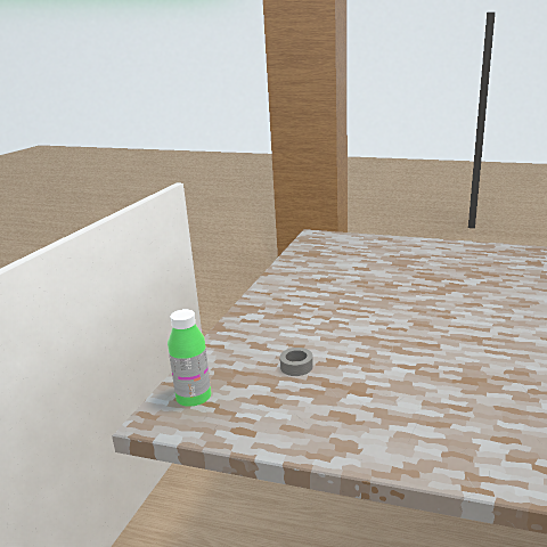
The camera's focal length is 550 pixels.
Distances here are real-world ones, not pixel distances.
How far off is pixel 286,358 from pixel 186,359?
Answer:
16.6 cm
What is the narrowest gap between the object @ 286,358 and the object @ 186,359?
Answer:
10.6 cm
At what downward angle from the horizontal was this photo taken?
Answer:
23 deg
